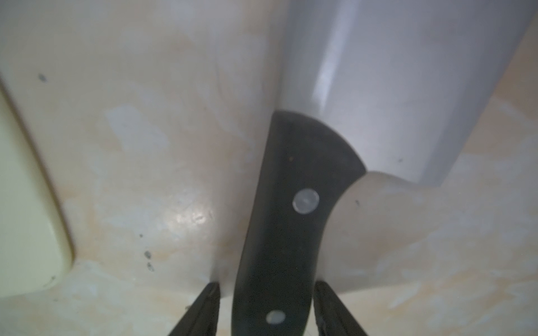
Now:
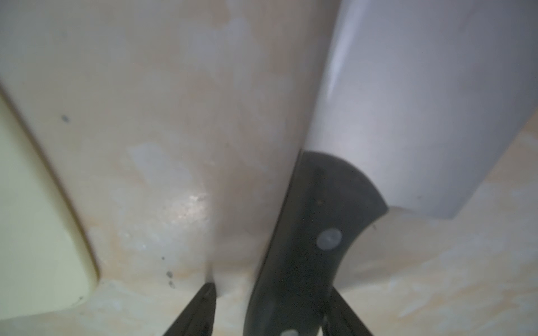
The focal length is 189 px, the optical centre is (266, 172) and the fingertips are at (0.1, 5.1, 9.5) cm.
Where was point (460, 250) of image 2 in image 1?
[449, 230]
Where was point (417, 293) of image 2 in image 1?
[406, 281]
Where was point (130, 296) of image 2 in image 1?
[107, 280]
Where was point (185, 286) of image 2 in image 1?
[165, 269]
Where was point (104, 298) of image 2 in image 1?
[79, 282]
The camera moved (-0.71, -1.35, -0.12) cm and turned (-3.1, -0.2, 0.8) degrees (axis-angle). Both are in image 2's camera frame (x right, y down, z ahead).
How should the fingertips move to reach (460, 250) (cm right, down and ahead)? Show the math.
In image 1: (449, 230)
Lens distortion: small
Without the rotation = (449, 230) rotated by (3.1, 0.2, -0.8) degrees = (448, 217)
Disparity in y = 217 - 250 = -33 px
Pixels from centre = 217 - 172 = 45 px
Depth = (focal length × move down - pixels from centre × move ahead) / disparity = (189 × (-1.35) - 45 × (-0.12)) / (-33) = (-255.15 - (-5.4)) / (-33) = -249.75 / (-33) = 7.6 cm
Right of the camera ≈ 7.8 cm
Down from the camera ≈ 2.9 cm
From the fingertips = (right, down, depth) - fingertips = (7.8, 2.9, 7.6) - (0.1, 5.1, 9.5) = (7.7, -2.2, -1.9) cm
Between the fingers? no
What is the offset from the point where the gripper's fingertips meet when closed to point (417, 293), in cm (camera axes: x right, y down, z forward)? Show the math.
In image 1: (406, 281)
Lens distortion: small
Without the rotation = (406, 281) rotated by (3.1, 0.2, -0.8) degrees = (404, 266)
Disparity in y = 266 - 293 = -27 px
Pixels from centre = 266 - 172 = 94 px
Depth = (focal length × move down - pixels from centre × move ahead) / disparity = (189 × (-1.35) - 94 × (-0.12)) / (-27) = (-255.15 - (-11.28)) / (-27) = -243.87 / (-27) = 9.0 cm
Right of the camera ≈ 7.3 cm
Down from the camera ≈ 5.4 cm
From the fingertips = (right, down, depth) - fingertips = (7.3, 5.4, 9.0) - (0.1, 5.1, 9.5) = (7.2, 0.3, -0.5) cm
Between the fingers? no
